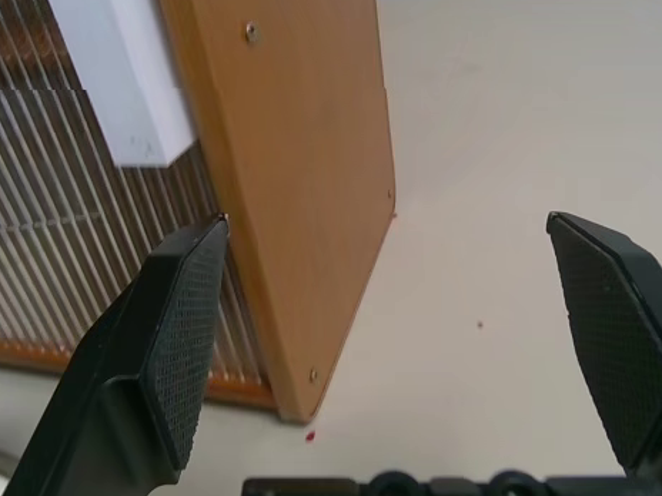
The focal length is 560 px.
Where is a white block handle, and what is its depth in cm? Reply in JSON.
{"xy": [120, 60], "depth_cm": 13.7}
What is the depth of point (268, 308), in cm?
18.1
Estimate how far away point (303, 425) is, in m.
0.221
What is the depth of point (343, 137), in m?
0.244
